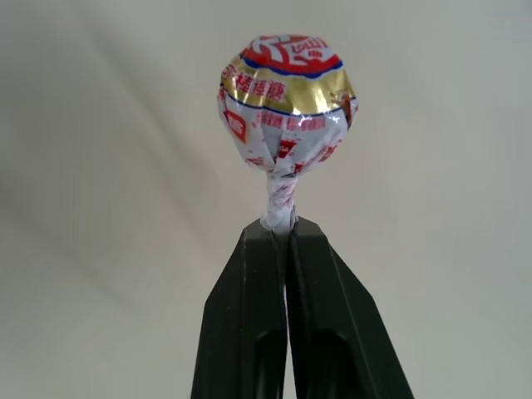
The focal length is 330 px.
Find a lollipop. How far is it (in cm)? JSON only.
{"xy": [287, 105], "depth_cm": 7.1}
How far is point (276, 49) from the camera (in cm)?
7.6
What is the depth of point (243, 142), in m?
0.077
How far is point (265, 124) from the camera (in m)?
0.072
